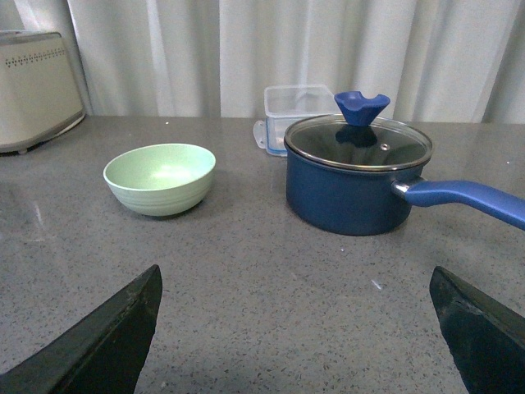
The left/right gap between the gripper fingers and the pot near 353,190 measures three inches to the right.
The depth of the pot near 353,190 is thirteen inches.
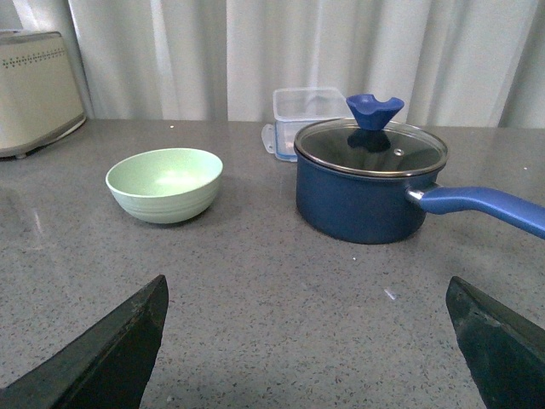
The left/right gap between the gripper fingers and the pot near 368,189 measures three inches to the right.
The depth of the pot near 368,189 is thirteen inches.
